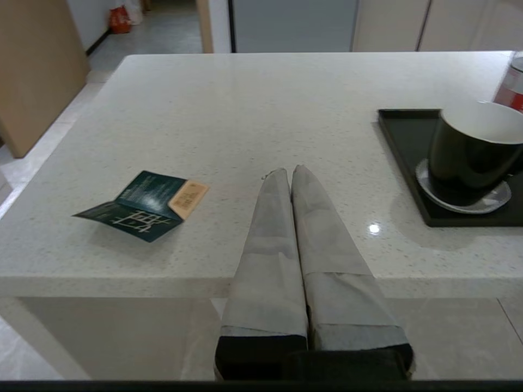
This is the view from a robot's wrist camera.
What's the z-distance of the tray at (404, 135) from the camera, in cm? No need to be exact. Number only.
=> 53
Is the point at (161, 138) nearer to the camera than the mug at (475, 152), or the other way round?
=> mug at (475, 152)
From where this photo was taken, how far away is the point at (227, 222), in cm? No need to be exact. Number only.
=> 40
